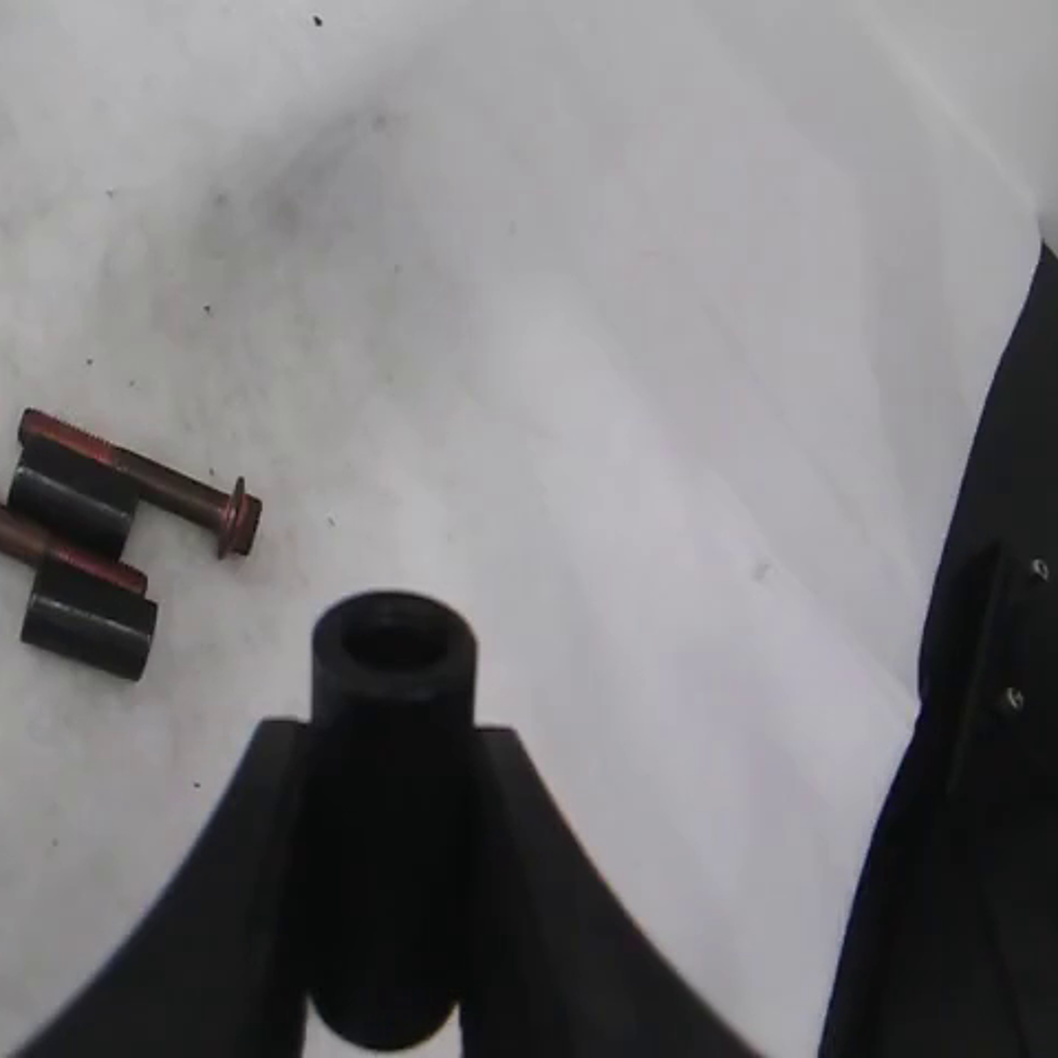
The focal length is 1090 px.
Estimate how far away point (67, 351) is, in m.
0.28
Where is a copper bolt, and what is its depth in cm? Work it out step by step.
Position in the image: (232, 516)
Endpoints: (68, 423), (256, 531)
Span in pixels = √((256 − 68)² + (531 − 423)²) = 217 px
True span ≈ 5.0 cm
Depth = focal length × true span ÷ span in pixels = 1090 × 5.0 ÷ 217 = 25.1 cm
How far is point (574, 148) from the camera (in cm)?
38.1
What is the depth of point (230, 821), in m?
0.10
